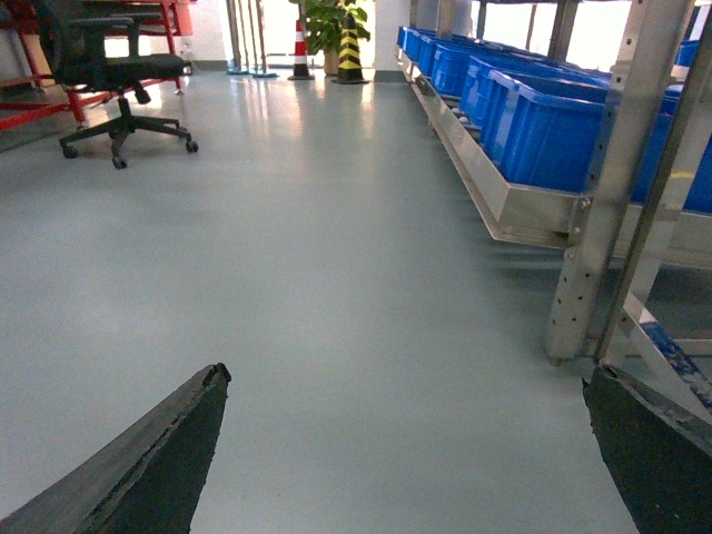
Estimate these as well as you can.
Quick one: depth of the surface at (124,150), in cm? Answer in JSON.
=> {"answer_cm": 233.5}
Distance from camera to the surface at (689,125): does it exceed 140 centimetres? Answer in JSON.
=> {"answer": false}
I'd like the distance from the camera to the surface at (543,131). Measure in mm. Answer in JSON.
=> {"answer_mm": 780}
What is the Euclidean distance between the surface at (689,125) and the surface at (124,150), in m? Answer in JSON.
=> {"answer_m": 2.463}
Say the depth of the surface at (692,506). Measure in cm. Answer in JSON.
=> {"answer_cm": 7.1}
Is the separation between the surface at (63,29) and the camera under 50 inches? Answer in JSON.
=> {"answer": false}
